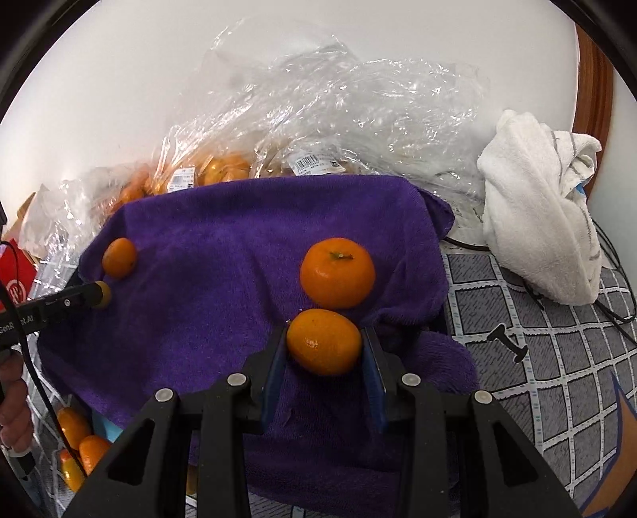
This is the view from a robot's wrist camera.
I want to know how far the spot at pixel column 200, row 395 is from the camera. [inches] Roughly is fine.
Roughly 3 in.

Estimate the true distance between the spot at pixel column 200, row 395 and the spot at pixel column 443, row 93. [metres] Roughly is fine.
Roughly 0.33 m.

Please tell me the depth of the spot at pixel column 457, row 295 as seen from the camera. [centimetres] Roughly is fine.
Roughly 15 cm.

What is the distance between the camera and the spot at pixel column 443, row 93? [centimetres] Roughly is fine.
Roughly 20 cm.

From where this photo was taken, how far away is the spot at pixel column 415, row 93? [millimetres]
Roughly 208 mm.

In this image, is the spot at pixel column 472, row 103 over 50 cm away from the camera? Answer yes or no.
No.

